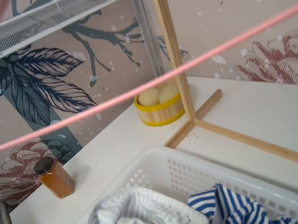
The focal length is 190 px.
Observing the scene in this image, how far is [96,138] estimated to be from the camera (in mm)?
632

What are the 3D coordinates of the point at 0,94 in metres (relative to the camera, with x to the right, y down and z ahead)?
(-0.402, -0.043, 0.502)

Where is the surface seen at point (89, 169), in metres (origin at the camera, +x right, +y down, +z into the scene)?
(-0.170, 0.155, 0.520)

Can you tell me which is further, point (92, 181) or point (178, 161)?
point (92, 181)

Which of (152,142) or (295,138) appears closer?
(295,138)

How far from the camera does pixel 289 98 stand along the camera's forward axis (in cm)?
47.7

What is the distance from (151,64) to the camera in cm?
85.7

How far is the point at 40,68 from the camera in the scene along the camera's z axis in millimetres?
559

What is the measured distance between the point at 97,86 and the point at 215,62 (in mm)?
435

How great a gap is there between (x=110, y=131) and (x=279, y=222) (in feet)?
1.675

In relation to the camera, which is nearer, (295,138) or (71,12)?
(295,138)

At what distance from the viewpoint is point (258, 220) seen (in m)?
0.207

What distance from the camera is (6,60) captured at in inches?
19.76

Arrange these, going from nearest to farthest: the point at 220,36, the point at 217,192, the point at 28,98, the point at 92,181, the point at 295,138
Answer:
the point at 217,192
the point at 295,138
the point at 92,181
the point at 28,98
the point at 220,36

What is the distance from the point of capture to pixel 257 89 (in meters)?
0.546

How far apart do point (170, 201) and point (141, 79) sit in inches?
24.75

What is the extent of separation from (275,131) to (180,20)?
0.477 meters

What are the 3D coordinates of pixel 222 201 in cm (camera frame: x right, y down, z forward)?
(10.1, 11.4, 24.7)

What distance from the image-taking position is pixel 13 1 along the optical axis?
499mm

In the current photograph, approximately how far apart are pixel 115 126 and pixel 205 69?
1.294ft

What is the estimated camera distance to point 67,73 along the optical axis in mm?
614

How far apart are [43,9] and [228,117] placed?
0.555 metres

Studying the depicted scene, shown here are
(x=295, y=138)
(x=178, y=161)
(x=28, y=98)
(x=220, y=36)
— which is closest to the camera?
(x=178, y=161)
